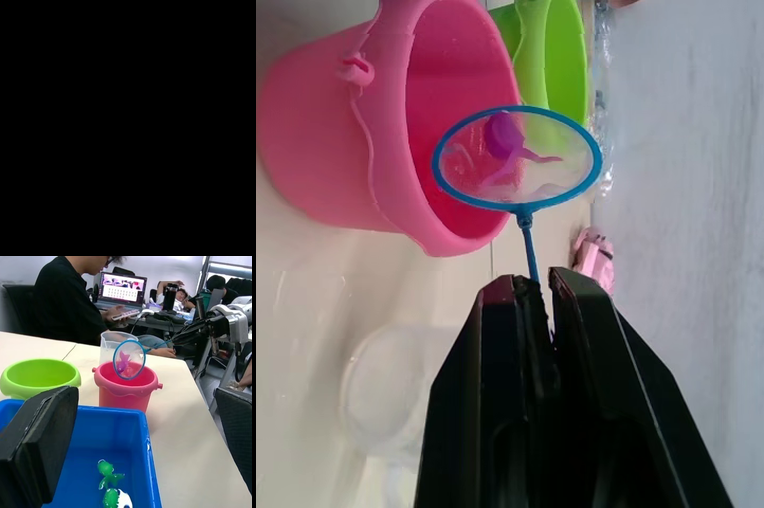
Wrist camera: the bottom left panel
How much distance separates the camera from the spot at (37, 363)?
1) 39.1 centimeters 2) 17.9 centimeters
1)
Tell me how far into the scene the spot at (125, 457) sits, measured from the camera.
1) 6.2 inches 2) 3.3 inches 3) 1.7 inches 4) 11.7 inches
4)
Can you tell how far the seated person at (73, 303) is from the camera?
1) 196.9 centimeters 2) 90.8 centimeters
2)
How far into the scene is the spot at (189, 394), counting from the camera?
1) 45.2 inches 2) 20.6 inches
2)
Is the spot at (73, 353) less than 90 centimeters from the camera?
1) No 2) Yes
2)
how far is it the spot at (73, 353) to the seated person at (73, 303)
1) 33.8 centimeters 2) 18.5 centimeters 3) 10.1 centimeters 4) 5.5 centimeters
1)
